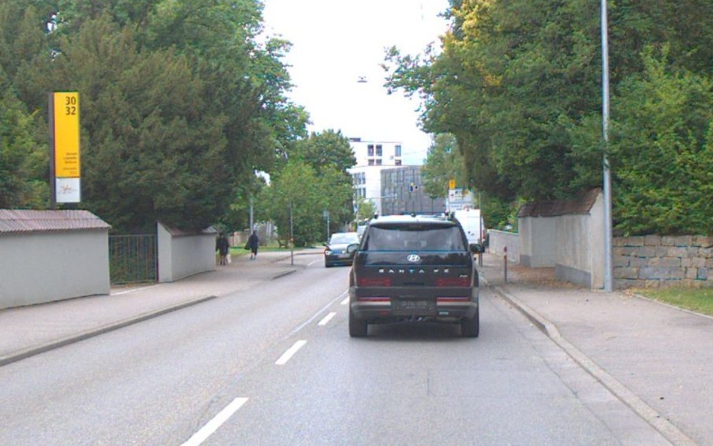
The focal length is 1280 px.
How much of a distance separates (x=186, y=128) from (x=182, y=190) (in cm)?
504

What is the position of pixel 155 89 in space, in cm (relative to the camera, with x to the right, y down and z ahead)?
(-678, -429, 4318)

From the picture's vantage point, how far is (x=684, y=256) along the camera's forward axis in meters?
27.6

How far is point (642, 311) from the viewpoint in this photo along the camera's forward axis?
75.4ft

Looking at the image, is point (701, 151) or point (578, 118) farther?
point (578, 118)

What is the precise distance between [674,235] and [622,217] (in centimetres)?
122

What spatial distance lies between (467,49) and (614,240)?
819 cm

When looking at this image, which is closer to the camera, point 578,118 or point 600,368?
point 600,368

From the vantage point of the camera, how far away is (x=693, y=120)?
1106 inches

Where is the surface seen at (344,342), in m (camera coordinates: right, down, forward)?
(-0.17, 1.67, 18.78)

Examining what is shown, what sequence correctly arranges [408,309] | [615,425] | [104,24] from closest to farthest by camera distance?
[615,425], [408,309], [104,24]

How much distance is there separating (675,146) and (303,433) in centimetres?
1937

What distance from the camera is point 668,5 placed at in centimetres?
3332

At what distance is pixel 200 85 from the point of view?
44671mm

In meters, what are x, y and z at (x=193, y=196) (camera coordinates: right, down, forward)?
(-5.58, -0.86, 43.92)

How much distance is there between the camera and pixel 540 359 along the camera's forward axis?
1619 centimetres

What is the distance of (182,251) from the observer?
44.5 m

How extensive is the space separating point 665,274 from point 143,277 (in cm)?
2052

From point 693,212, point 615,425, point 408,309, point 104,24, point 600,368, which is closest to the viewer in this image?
point 615,425

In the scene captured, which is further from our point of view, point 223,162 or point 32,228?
point 223,162

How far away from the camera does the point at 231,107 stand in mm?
46372

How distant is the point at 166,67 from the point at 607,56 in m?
20.7

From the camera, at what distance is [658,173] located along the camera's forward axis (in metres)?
28.0
